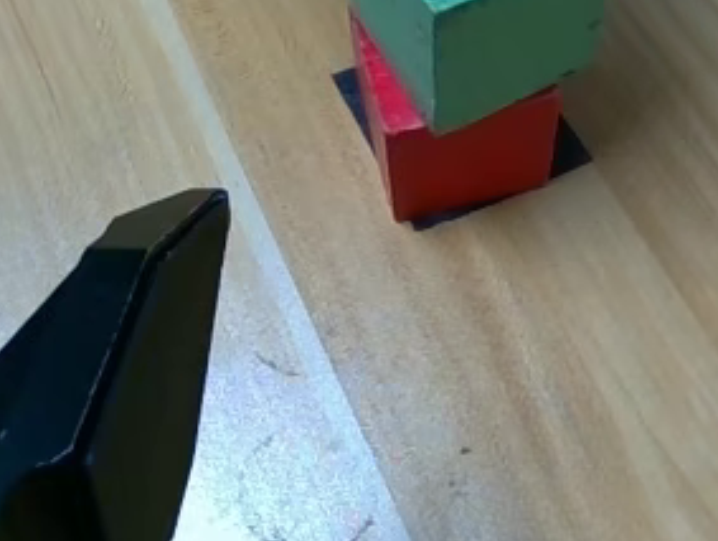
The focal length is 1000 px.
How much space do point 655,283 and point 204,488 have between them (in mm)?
111

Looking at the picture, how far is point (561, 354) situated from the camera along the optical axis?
224 millimetres

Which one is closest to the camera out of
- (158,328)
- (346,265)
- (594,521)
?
(158,328)

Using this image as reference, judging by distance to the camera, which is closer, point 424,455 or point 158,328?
point 158,328

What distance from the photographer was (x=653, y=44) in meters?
0.262

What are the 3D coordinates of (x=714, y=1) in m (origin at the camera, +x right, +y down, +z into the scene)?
(0.099, -0.075, 0.267)

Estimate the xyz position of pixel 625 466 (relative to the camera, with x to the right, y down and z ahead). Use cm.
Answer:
(5.6, 4.1, 21.1)

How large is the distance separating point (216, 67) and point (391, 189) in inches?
2.80

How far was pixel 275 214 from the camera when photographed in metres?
0.248

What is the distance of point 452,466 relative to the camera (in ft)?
0.704

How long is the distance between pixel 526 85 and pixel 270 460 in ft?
0.315

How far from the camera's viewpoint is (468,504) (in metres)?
0.211

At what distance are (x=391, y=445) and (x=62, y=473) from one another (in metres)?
0.141

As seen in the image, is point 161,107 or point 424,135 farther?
point 161,107

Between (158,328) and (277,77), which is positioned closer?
(158,328)

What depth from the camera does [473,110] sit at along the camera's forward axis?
0.203m

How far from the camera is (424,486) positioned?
213mm

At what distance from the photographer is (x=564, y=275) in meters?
0.233

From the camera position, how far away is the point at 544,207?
0.242 m

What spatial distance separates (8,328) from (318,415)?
7.6 cm

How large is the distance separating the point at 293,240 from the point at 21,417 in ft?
0.527

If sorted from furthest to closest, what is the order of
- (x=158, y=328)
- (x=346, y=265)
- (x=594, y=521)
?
(x=346, y=265) → (x=594, y=521) → (x=158, y=328)

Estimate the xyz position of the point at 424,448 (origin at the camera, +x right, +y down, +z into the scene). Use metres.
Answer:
(0.014, 0.038, 0.217)
